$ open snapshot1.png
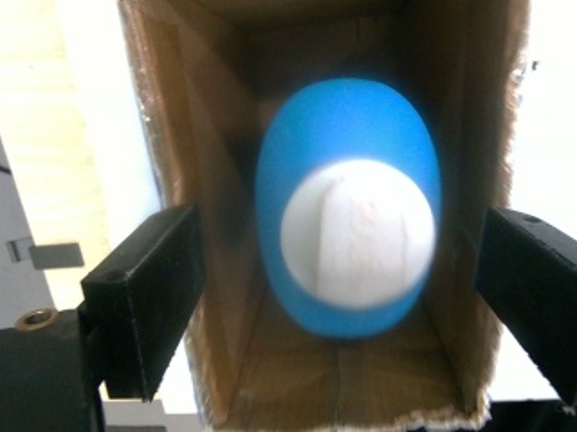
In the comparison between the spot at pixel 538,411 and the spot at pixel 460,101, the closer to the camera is the spot at pixel 460,101.
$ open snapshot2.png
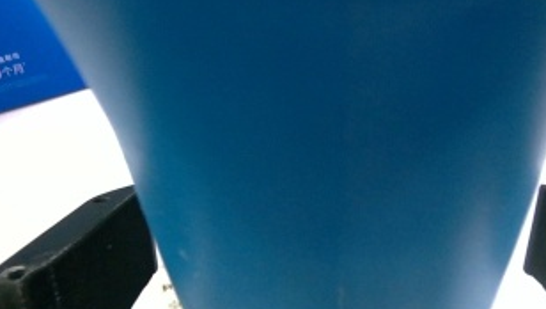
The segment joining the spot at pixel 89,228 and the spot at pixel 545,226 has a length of 9.6 centimetres.
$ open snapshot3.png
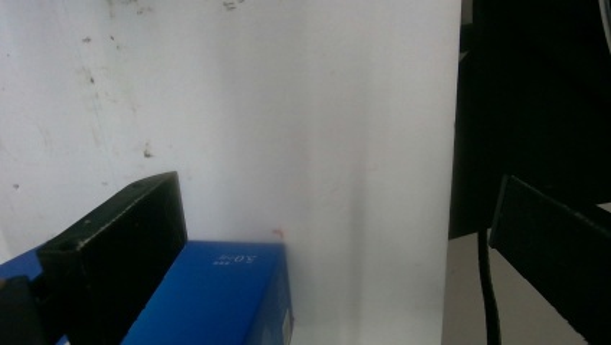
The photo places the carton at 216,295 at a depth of 22.0 centimetres.
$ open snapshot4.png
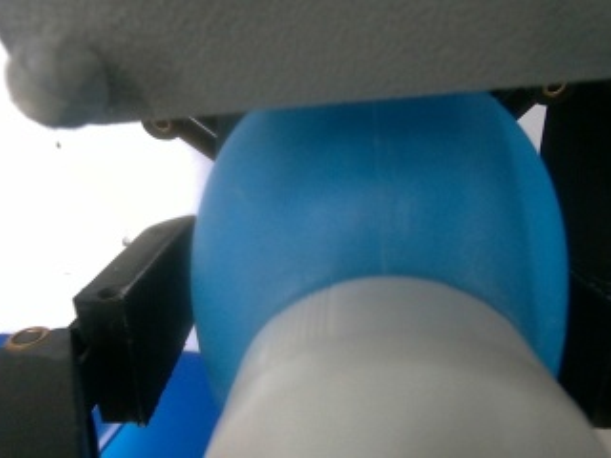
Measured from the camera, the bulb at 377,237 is 6.5 centimetres away.
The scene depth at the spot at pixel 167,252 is 8.5 centimetres.
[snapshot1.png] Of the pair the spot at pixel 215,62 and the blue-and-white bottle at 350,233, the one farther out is the spot at pixel 215,62.
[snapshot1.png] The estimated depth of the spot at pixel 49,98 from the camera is 29.4 centimetres.
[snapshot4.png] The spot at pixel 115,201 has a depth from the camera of 27.5 centimetres.
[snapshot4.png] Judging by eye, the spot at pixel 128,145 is 26.0 centimetres from the camera.
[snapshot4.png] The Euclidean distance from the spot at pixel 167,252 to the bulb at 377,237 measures 4.5 centimetres.
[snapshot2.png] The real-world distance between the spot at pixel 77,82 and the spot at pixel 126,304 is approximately 27.8 centimetres.
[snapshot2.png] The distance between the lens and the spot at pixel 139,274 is 9.1 centimetres.
